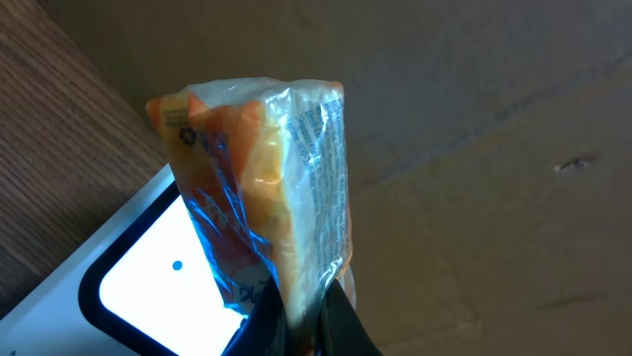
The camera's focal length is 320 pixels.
### I'd like to know which is nearer the camera: the spot at <434, 62> or the spot at <190, 167>. Tell me briefly.
That's the spot at <190, 167>.

### Measure the spot at <486, 67> to the spot at <434, 62>, straight line. Tell me briefly.
Best guess: 1.1 inches.

### Pick the nearer of the spot at <601, 146> and the spot at <266, 231>. Tell me briefly.
The spot at <266, 231> is closest.

### Estimate how far from the lens the spot at <486, 67> is. Tell me briefly.
The spot at <486, 67> sits about 6.7 inches away.

### Which is closer to where the photo was taken from, the spot at <65, 38> or the spot at <382, 332>? Tell me briefly.
The spot at <65, 38> sits closer.

### Let me check the distance from the spot at <382, 332> to the spot at <601, 146>. Tell me briefly.
Somewhere around 8.6 inches.

